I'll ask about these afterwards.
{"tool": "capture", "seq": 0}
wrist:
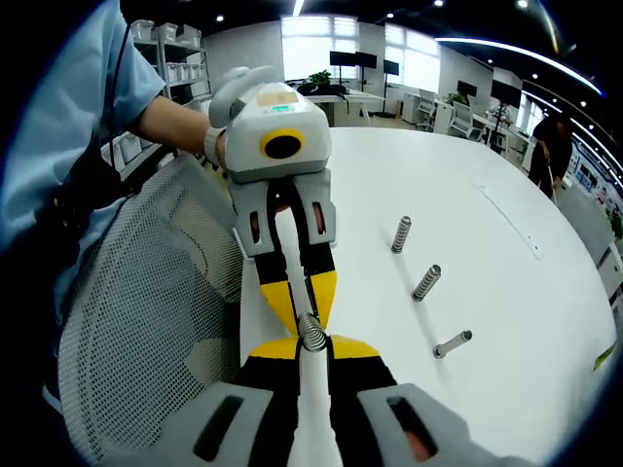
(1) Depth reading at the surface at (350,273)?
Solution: 26.1 cm.
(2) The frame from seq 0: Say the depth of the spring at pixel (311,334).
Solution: 12.1 cm.
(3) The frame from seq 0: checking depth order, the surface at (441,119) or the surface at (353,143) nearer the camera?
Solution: The surface at (353,143).
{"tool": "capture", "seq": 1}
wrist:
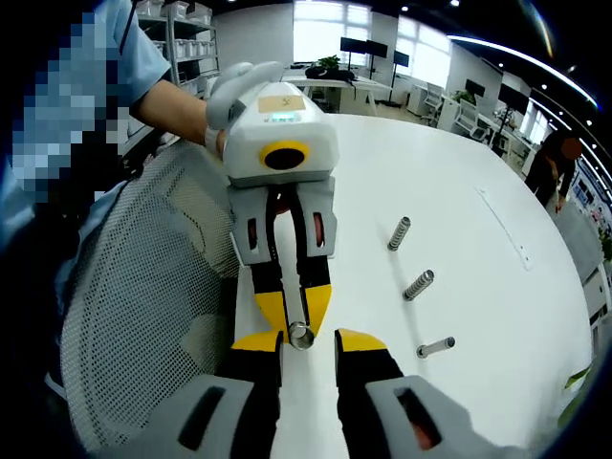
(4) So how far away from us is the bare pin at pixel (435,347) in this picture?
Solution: 15.8 cm.
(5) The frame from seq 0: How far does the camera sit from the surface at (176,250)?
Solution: 22.5 cm.
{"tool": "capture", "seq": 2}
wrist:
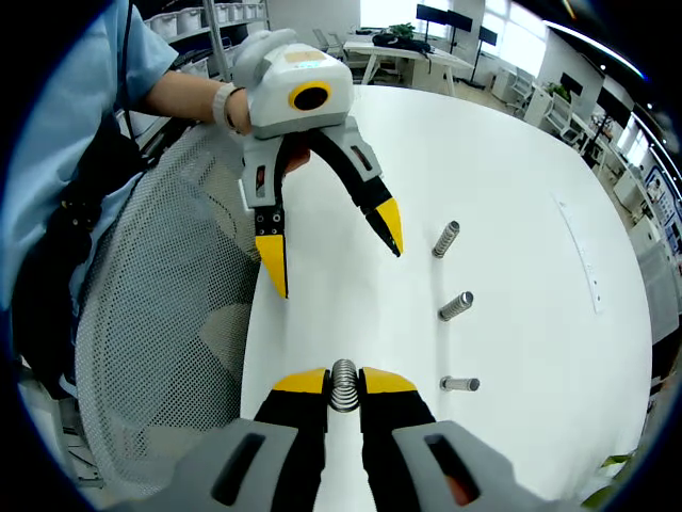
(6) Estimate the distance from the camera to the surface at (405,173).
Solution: 33.8 cm.
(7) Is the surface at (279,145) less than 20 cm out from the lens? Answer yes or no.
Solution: Yes.
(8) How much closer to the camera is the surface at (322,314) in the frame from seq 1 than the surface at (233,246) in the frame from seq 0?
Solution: 17.8 cm.
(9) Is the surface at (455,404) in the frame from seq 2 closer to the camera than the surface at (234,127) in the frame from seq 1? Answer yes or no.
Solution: No.
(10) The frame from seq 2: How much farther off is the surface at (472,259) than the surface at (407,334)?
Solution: 3.9 cm.
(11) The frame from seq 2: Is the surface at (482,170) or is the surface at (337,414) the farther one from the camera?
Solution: The surface at (482,170).
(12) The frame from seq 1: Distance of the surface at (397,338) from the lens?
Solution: 20.1 cm.
